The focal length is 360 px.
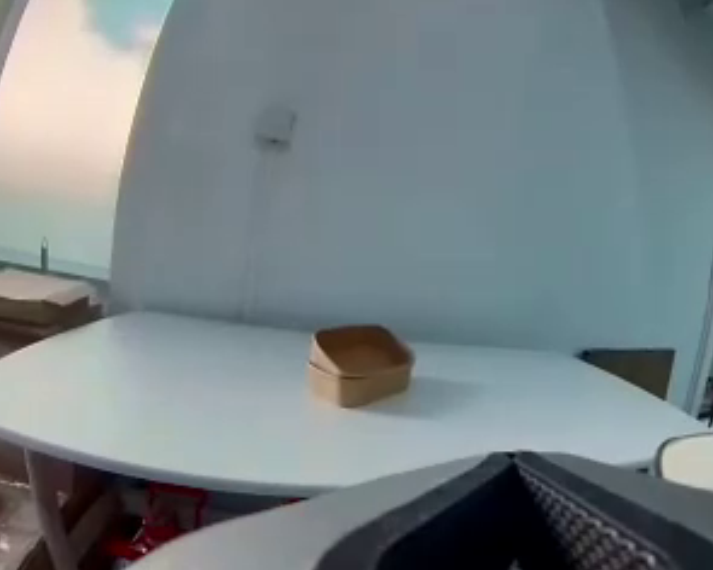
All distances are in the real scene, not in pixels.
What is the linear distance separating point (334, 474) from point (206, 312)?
2.406ft

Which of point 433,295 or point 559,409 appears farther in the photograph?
point 433,295

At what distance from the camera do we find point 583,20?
3.203ft

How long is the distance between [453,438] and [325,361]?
215 mm

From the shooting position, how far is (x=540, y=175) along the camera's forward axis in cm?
104.9

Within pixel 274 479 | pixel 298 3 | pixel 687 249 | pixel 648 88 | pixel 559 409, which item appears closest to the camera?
pixel 274 479

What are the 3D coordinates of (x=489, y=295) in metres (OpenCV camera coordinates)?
(0.407, 0.035, 1.087)

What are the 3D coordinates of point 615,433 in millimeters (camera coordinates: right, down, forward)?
(382, 242, 442)

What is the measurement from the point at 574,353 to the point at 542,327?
0.645ft

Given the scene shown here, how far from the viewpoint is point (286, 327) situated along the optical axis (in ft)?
3.387

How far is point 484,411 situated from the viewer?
0.549 metres

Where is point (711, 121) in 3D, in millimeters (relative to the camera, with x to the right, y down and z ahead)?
(1622, -836, 1098)

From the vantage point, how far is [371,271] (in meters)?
1.037

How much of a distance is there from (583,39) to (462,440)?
1391 millimetres

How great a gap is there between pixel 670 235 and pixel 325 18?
154.6cm

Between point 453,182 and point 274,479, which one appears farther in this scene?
point 453,182

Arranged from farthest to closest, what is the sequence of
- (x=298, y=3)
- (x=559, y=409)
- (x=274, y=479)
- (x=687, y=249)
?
(x=687, y=249) → (x=298, y=3) → (x=559, y=409) → (x=274, y=479)

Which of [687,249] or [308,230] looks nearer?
[308,230]

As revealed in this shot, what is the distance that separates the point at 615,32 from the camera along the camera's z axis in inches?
39.09

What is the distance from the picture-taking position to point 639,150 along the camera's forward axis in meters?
1.078

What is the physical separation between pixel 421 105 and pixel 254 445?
0.938 m

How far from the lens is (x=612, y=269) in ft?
3.720

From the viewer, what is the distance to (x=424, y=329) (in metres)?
1.075
